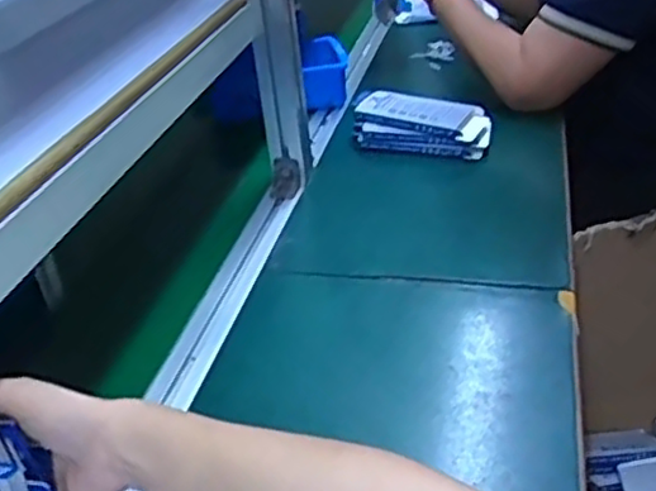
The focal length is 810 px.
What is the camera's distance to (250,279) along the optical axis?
2.646ft

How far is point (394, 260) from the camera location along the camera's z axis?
104.4 cm

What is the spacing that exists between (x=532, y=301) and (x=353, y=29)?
0.782 meters

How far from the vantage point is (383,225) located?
102.6 centimetres

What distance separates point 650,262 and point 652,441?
249 mm

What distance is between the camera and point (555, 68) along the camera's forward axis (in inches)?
40.40

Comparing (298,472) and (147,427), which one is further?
(147,427)

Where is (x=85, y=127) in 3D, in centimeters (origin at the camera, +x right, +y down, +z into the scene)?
(-16.4, -8.0, 55.1)

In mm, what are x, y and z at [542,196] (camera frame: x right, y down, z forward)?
(277, -63, 1028)

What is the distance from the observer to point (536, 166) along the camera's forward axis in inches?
40.09

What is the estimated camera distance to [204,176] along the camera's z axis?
1.183 metres

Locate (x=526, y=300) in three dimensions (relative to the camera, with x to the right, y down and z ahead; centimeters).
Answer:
(17.7, 4.9, 71.6)

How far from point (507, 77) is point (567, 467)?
0.657m

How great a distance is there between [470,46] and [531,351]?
563 mm

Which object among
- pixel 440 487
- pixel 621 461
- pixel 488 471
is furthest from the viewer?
pixel 621 461

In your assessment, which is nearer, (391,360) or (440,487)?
(440,487)

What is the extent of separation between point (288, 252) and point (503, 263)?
334 mm

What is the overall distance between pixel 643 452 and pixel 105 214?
77.0cm

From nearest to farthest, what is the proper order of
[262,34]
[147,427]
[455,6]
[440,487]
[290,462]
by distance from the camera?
[440,487], [290,462], [147,427], [262,34], [455,6]

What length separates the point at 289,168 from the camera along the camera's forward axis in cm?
91.5

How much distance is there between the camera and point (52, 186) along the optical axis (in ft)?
1.754

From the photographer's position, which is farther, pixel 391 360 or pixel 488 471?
pixel 391 360

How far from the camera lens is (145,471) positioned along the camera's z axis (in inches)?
19.18
